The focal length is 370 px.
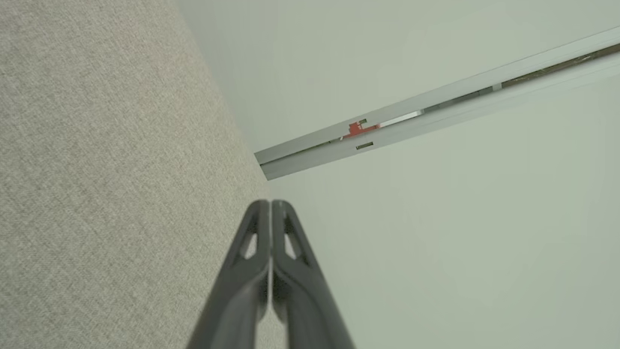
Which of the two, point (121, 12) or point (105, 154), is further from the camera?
point (121, 12)

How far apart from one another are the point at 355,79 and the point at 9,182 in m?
0.635

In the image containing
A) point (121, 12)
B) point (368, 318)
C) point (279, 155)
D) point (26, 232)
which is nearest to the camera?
point (26, 232)

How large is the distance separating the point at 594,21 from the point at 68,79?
0.772 meters

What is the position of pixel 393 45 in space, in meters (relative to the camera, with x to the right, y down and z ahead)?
(0.145, -0.228, 0.678)

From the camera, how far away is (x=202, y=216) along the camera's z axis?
0.279 m

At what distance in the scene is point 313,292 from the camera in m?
0.073

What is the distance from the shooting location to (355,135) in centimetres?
76.9

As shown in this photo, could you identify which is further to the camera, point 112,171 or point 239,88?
point 239,88

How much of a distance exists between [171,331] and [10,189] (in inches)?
4.81

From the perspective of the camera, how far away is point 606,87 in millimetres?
704

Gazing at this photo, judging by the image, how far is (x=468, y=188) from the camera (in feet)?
2.677

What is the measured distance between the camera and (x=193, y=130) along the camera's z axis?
12.14 inches

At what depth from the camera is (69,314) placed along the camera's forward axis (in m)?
0.151

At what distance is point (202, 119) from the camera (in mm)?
330

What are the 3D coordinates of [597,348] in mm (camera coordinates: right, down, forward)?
(759, 460, 1014)

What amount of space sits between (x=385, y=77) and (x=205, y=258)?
21.60 inches

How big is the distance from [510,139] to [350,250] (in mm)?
410

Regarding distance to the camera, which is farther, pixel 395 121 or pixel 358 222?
pixel 358 222

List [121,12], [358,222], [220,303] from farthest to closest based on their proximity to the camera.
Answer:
[358,222] → [121,12] → [220,303]

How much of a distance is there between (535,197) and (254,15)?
0.678 meters

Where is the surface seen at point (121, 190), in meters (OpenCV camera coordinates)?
(-0.112, 0.009, 0.203)

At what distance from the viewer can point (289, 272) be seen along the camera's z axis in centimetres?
7.8
